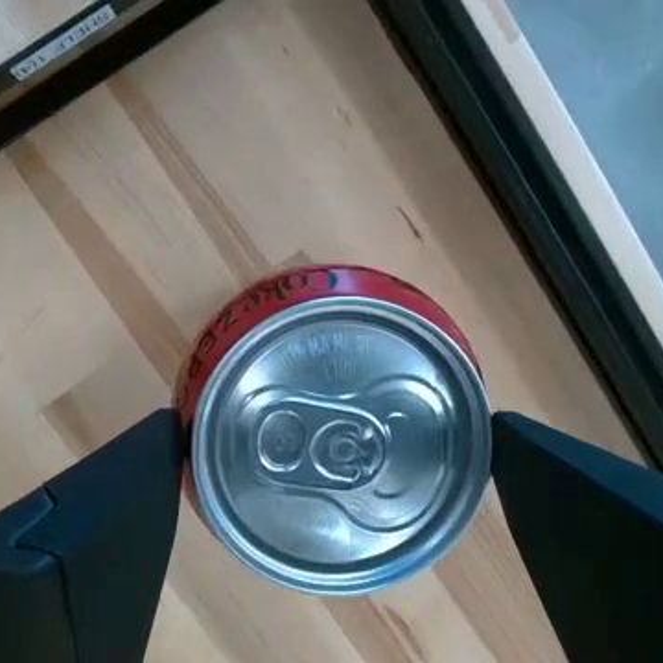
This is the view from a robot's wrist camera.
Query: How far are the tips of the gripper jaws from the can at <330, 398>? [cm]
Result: Around 0.8 cm to the can at <330, 398>.
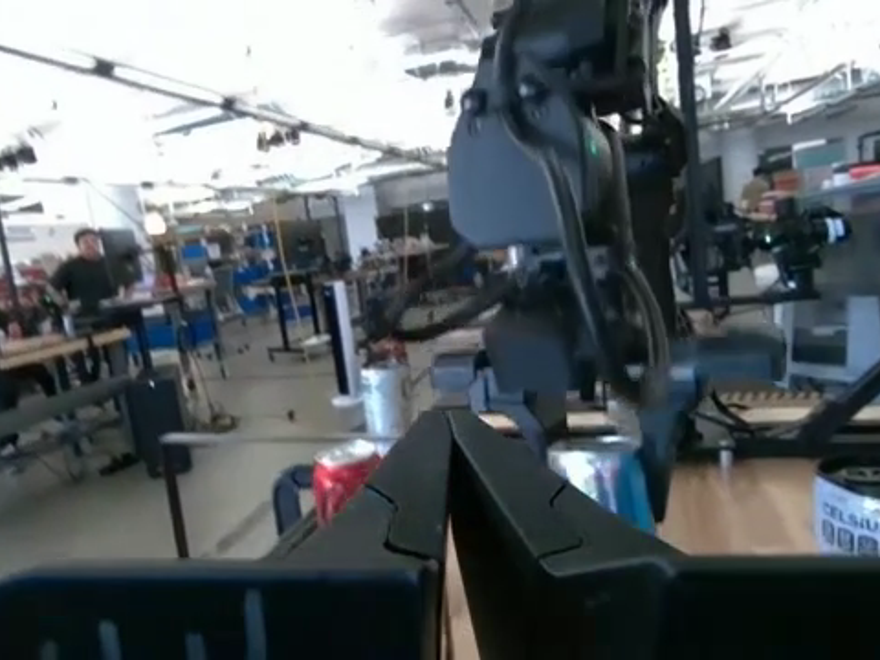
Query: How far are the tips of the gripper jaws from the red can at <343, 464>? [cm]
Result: Around 40.5 cm to the red can at <343, 464>.
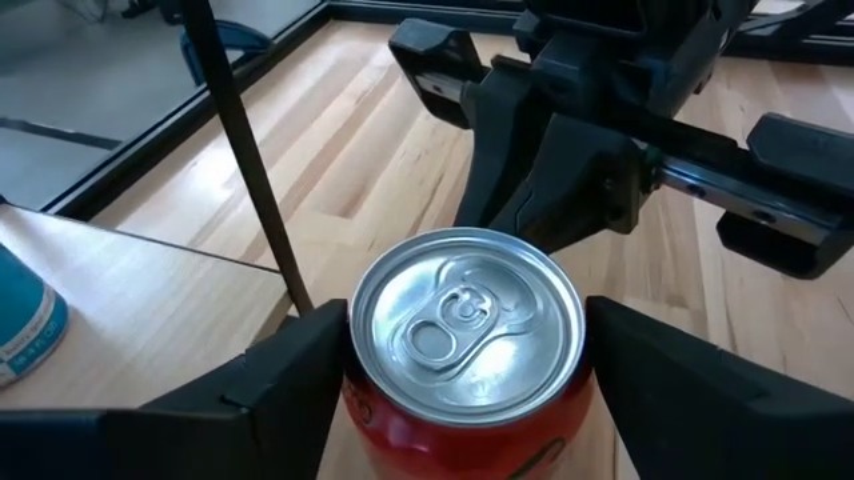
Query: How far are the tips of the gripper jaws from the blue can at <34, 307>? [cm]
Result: Around 18.4 cm to the blue can at <34, 307>.
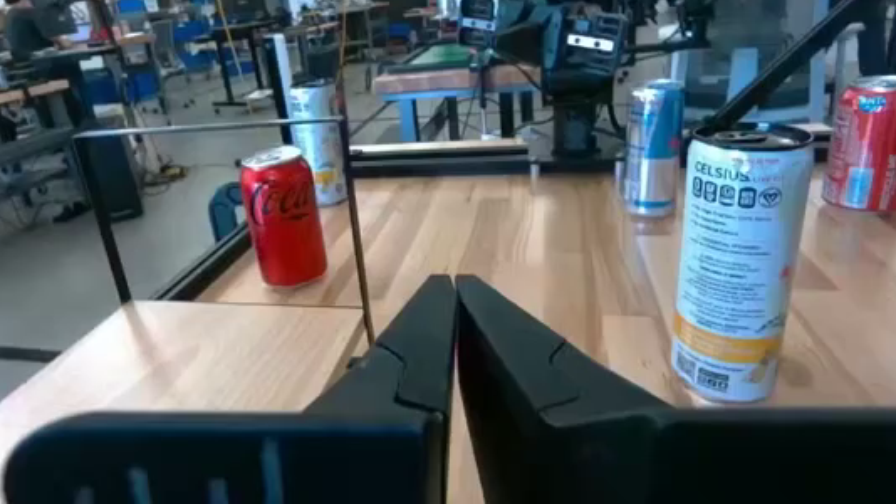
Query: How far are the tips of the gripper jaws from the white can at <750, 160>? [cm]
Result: Around 22.6 cm to the white can at <750, 160>.
